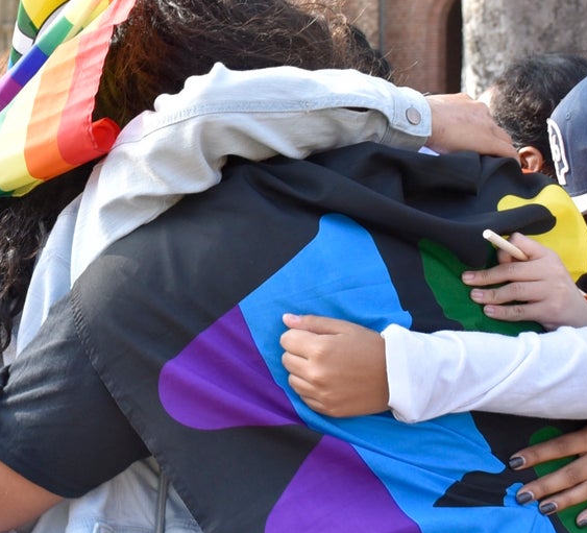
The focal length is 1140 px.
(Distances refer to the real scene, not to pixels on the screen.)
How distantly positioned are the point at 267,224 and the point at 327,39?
18.7 inches

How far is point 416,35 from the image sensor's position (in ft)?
60.2

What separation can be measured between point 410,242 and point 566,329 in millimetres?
258

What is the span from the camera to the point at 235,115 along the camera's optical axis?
1.47 metres

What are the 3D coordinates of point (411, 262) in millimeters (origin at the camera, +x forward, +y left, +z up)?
(1544, -158, 6)

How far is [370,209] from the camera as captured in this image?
4.88ft

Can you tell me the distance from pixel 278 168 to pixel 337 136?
0.36 ft

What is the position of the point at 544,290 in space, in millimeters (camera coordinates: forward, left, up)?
(1606, -349, -33)

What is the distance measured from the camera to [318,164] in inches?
61.5

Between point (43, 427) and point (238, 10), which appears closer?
point (43, 427)

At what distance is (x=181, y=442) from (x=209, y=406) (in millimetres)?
57

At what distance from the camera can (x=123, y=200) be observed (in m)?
1.50

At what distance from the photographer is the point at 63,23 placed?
1.70 m

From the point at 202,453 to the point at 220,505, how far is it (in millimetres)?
68

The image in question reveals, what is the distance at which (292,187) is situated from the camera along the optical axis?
4.94 ft

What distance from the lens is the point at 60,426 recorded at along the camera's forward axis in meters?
1.45

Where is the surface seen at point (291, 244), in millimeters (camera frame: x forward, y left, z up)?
(1476, 3, 28)

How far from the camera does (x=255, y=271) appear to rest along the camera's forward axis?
1463 mm

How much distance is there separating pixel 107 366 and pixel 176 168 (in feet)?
0.88
